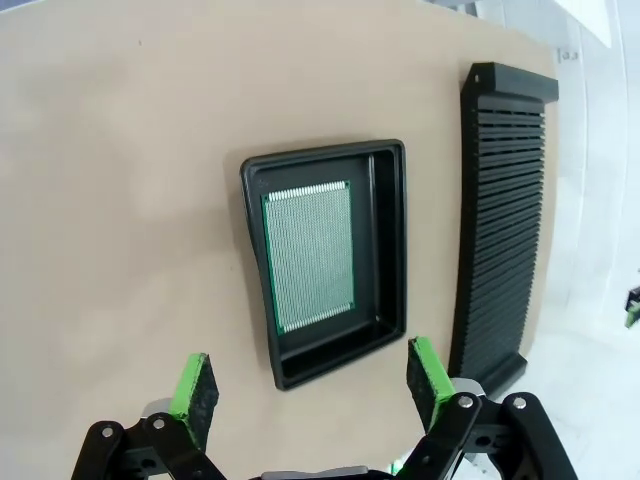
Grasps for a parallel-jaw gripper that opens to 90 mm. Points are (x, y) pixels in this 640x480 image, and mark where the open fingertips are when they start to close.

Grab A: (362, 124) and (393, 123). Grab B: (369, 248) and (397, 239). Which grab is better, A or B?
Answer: B

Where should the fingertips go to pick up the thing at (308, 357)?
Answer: [[230, 300], [282, 280]]

